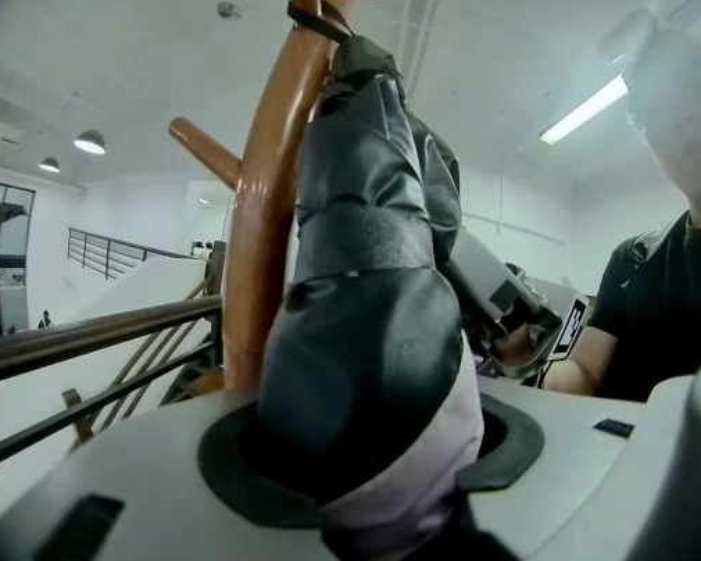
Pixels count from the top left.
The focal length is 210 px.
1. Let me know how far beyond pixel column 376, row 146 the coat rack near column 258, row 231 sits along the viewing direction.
About 29 millimeters.
